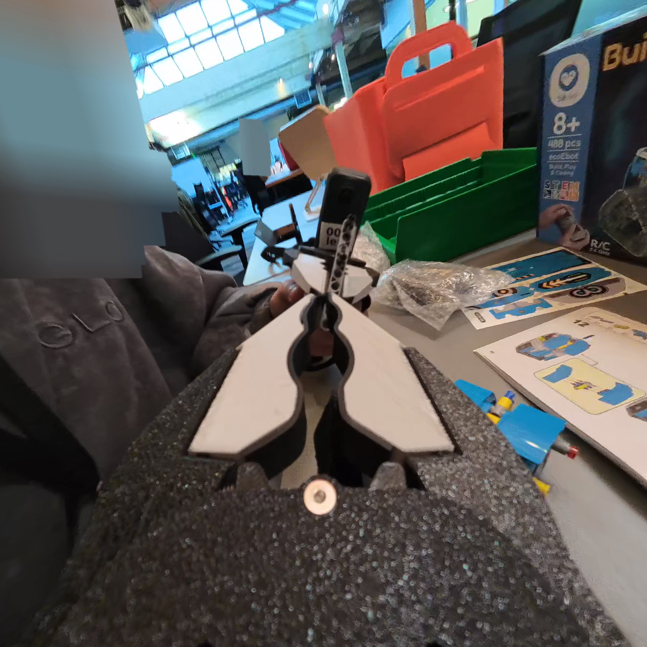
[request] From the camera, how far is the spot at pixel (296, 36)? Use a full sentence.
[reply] The camera sees the spot at pixel (296, 36) at a depth of 4968 mm.
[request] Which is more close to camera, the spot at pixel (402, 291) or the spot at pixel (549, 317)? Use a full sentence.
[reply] Of the spot at pixel (549, 317) and the spot at pixel (402, 291), the one nearer the lens is the spot at pixel (549, 317).
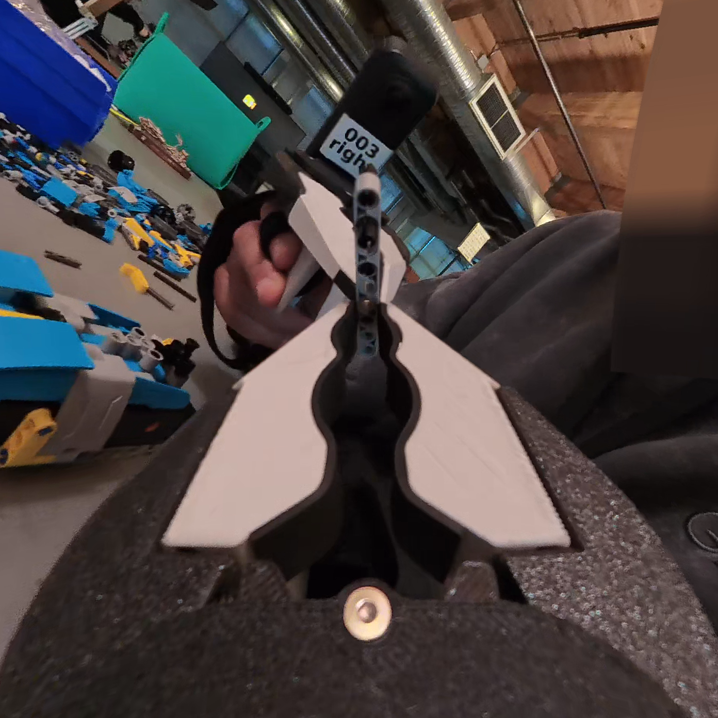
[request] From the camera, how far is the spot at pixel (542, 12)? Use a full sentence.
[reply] The camera sees the spot at pixel (542, 12) at a depth of 3308 mm.
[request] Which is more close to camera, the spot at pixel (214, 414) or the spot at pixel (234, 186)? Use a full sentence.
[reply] Of the spot at pixel (234, 186) and the spot at pixel (214, 414), the one nearer the lens is the spot at pixel (214, 414).
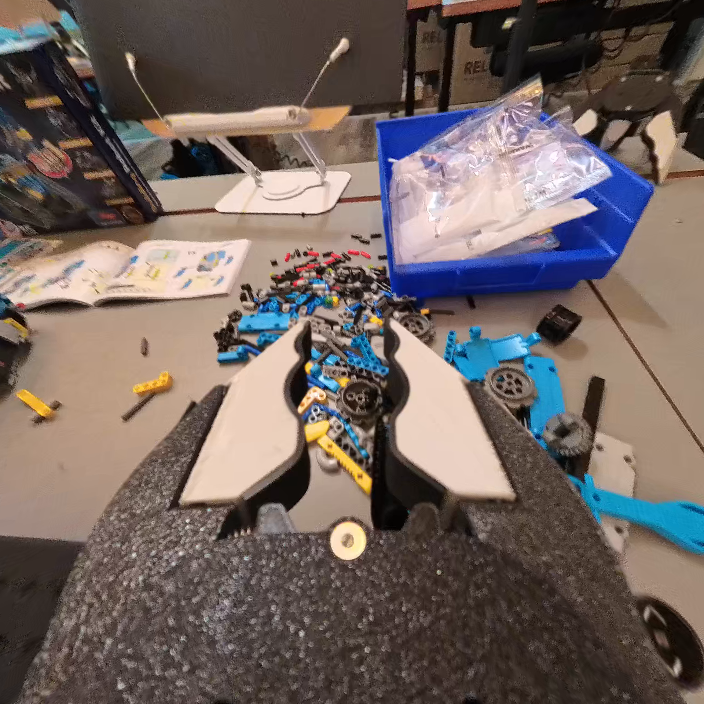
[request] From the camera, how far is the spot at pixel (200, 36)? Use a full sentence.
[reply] The camera sees the spot at pixel (200, 36) at a depth of 367 mm.
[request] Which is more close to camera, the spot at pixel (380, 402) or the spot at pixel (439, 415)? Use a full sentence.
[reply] Of the spot at pixel (439, 415) and the spot at pixel (380, 402), the one nearer the lens is the spot at pixel (439, 415).
